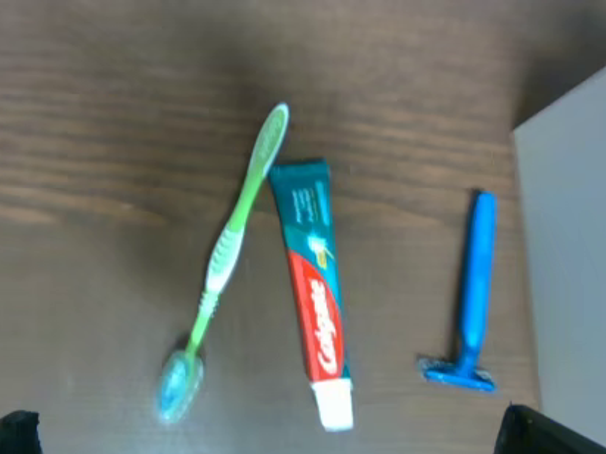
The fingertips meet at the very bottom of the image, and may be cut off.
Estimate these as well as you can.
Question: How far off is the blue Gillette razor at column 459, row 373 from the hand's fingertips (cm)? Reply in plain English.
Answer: About 20.1 cm.

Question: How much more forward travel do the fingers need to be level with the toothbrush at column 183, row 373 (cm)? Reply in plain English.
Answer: 12.1 cm or so.

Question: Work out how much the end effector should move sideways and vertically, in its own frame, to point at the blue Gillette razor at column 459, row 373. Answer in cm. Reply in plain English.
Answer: Move the gripper 11.0 cm to the right and 9.6 cm down.

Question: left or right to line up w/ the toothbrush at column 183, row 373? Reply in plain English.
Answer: Looks like left.

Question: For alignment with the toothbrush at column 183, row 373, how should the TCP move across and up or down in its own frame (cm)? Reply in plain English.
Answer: To center the toothbrush at column 183, row 373 on the tool axis, the gripper moves 3.8 cm to the left and 8.2 cm down.

